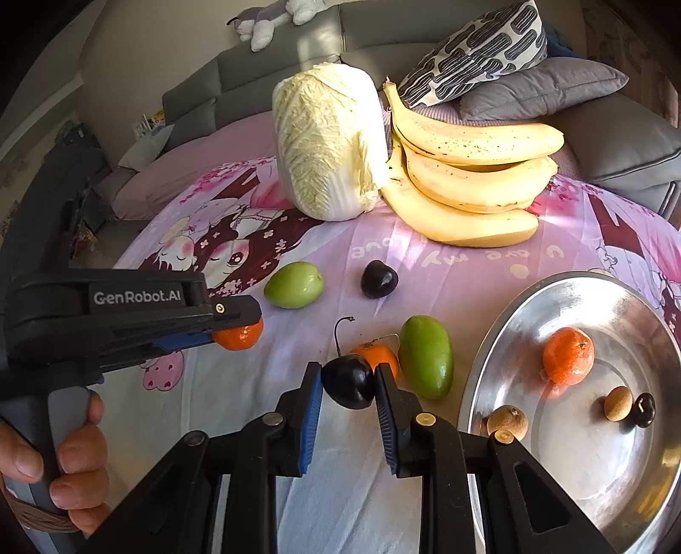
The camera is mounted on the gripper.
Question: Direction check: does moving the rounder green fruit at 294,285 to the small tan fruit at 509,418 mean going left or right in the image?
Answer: right

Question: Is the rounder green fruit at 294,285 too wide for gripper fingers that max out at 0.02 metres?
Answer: Yes.

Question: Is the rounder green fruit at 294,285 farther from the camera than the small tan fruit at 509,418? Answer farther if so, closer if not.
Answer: farther

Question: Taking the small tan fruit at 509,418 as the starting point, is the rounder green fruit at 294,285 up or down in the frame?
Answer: up

